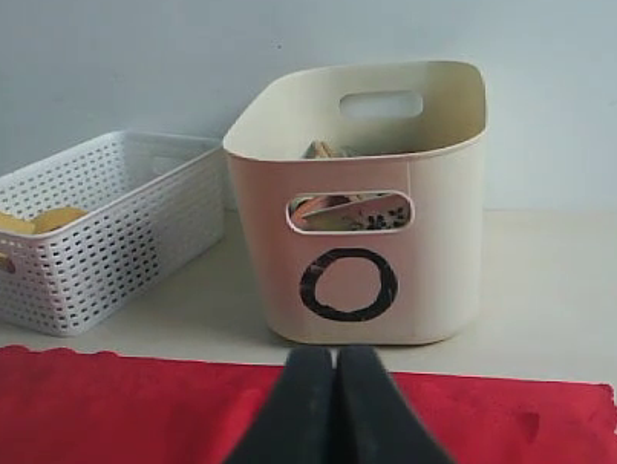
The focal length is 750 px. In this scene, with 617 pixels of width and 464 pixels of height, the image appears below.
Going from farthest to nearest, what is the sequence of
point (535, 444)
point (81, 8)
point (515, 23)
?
point (81, 8) → point (515, 23) → point (535, 444)

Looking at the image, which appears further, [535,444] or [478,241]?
[478,241]

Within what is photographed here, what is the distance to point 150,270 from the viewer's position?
2.085 feet

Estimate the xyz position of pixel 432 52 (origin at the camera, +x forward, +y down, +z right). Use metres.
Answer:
(0.652, -0.157, 0.109)

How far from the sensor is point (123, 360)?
1.705 feet

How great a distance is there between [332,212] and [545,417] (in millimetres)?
174

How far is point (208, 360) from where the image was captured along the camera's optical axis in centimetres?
53.5

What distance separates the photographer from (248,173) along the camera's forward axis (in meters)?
0.474

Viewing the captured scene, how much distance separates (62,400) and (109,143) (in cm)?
32.0

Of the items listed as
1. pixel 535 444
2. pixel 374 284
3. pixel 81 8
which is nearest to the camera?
pixel 535 444

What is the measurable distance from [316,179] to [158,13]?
0.330 m

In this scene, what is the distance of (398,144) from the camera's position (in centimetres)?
68.8

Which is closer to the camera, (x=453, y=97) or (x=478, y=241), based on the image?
(x=478, y=241)

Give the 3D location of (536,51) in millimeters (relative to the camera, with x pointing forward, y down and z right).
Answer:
(629, -153, 193)

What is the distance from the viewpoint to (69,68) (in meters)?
0.751

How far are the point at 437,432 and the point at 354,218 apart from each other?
138mm

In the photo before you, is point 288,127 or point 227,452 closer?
point 227,452

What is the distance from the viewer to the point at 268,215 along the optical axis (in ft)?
1.587

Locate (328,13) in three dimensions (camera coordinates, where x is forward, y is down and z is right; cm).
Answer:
(66.0, -19.4, 1.8)

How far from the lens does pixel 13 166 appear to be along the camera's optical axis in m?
0.819

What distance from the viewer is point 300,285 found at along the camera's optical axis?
1.661 feet

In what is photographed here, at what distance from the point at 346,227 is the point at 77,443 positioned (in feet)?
0.680

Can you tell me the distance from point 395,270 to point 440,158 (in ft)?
0.273
